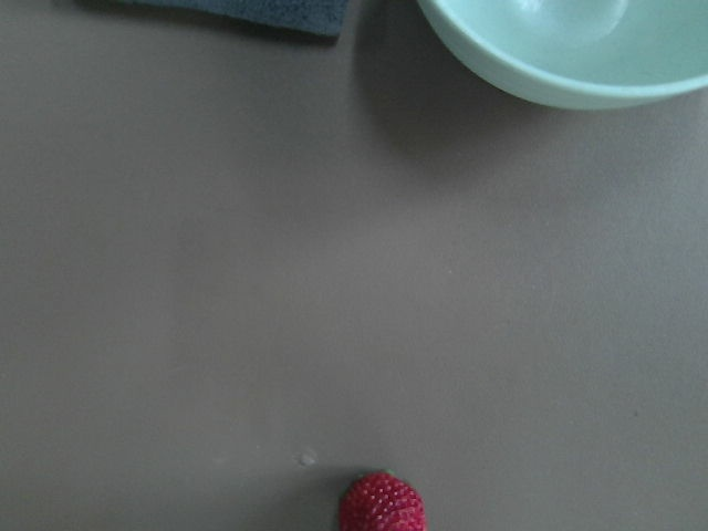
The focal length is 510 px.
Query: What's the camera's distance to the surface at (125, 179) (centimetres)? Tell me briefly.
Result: The depth of the surface at (125, 179) is 20.8 cm.
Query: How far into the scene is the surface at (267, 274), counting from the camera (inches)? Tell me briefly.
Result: The estimated depth of the surface at (267, 274) from the camera is 8.0 in.
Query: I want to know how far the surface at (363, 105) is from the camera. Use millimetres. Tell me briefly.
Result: The surface at (363, 105) lies at roughly 205 mm from the camera.
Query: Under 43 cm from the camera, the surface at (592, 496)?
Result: Yes
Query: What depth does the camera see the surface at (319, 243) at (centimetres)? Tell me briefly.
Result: The estimated depth of the surface at (319, 243) from the camera is 20.3 cm.
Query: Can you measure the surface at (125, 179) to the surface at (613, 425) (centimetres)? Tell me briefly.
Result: The estimated distance from the surface at (613, 425) to the surface at (125, 179) is 21.4 cm.
